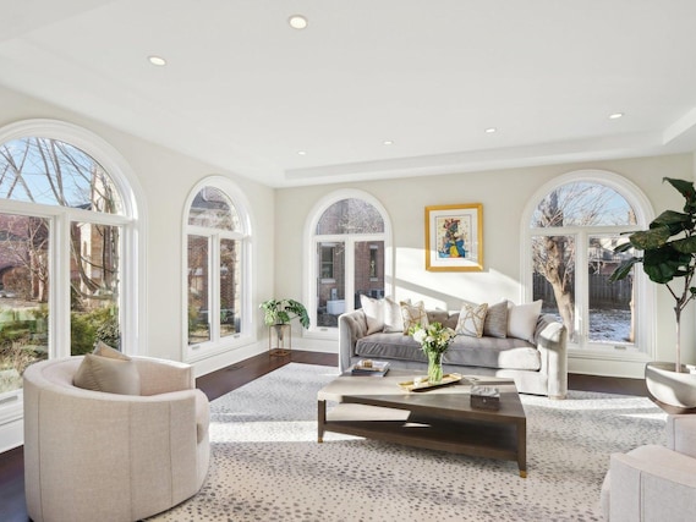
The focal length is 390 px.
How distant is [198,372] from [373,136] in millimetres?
3518

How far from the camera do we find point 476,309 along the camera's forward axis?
4666 mm

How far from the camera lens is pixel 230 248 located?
5.62 meters

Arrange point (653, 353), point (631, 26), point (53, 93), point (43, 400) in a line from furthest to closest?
point (653, 353) > point (53, 93) > point (631, 26) > point (43, 400)

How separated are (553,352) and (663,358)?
1890mm

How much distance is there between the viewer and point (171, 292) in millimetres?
4439

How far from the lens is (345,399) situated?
2926 mm

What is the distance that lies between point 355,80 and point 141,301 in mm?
3035

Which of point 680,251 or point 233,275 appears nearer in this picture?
point 680,251

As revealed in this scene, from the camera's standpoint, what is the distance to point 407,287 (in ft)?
18.7

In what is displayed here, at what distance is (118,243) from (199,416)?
244cm

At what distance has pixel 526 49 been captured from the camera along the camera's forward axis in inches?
103

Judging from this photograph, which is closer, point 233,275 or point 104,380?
point 104,380

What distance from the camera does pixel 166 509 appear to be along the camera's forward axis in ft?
7.02

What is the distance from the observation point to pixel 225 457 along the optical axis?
2.75 m

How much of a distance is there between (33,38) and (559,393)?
5.15 metres

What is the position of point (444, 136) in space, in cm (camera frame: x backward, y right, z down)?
(-437, 109, -140)

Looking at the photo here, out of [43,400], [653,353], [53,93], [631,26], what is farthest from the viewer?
[653,353]

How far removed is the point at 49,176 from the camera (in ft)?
10.9

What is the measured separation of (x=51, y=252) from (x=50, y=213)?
34cm

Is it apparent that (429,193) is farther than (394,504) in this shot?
Yes

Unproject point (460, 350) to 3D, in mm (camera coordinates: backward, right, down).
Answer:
(-4228, 1227, 971)

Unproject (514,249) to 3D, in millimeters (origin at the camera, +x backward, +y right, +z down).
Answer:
(-5170, 2216, -147)
